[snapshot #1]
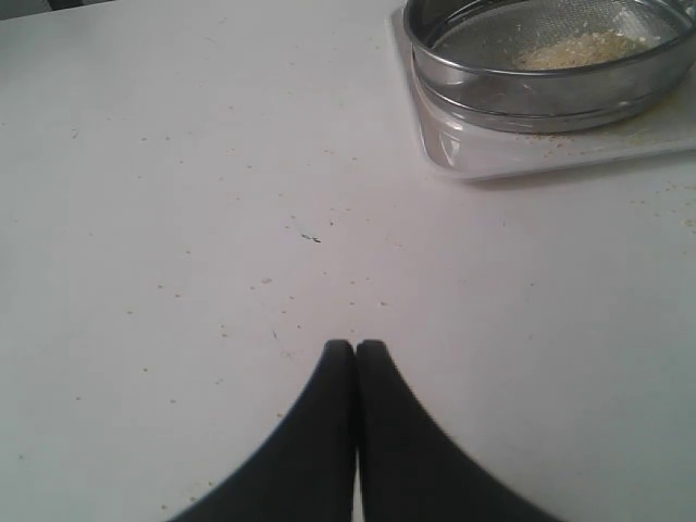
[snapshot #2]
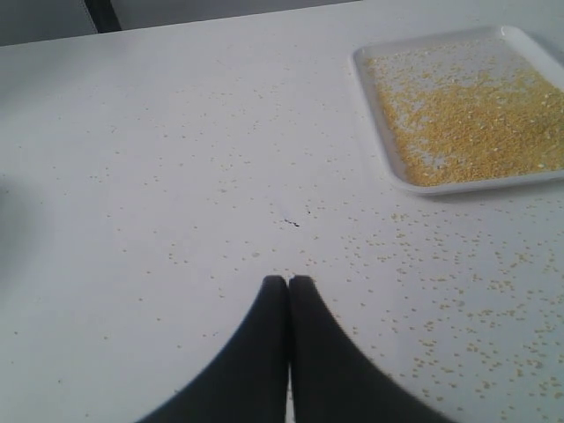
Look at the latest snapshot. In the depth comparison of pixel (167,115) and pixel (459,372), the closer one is pixel (459,372).
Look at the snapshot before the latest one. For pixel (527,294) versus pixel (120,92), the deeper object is pixel (120,92).
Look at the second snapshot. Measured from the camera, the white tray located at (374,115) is 0.419 m away.
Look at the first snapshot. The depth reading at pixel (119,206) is 0.373 m.
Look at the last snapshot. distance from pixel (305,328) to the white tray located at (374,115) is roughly 0.356 m
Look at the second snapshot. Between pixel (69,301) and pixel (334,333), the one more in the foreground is pixel (334,333).
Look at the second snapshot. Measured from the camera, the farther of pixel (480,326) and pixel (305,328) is pixel (480,326).
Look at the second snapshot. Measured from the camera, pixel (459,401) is 0.226 m away.
